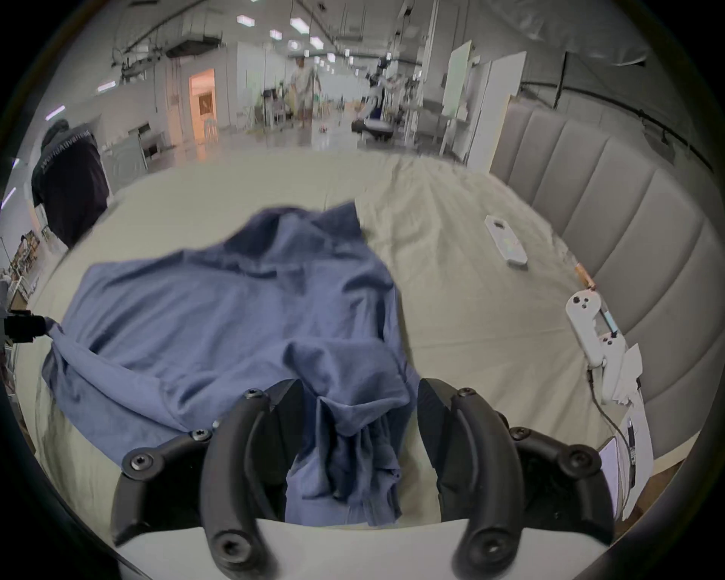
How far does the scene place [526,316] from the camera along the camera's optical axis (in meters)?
0.231

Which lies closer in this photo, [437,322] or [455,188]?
[437,322]

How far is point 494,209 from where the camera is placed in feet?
1.406

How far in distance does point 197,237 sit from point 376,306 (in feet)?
0.938

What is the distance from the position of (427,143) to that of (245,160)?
4040mm

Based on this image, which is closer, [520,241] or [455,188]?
[520,241]

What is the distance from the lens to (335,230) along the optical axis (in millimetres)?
258

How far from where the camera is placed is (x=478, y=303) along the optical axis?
23.5 centimetres

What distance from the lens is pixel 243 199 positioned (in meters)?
0.334

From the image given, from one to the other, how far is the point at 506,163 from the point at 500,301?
698 millimetres

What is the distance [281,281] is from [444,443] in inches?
8.16

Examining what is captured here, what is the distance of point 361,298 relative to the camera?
20.2 cm

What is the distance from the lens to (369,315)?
19.0 cm

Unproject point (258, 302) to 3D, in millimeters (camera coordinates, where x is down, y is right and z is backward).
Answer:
(12, -107, -202)

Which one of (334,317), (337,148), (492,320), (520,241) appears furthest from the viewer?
(337,148)

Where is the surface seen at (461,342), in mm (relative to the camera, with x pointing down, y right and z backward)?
(53, 100, -200)

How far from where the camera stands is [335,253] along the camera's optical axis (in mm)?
240

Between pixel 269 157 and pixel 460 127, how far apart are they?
3.826 m

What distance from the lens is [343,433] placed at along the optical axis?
0.386 ft

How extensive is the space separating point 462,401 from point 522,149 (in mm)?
839

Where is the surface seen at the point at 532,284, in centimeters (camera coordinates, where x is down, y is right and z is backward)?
(-0.9, 27.3, -27.3)

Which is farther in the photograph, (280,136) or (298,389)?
(280,136)

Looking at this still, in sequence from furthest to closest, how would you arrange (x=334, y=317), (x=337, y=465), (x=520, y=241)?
(x=520, y=241) → (x=334, y=317) → (x=337, y=465)
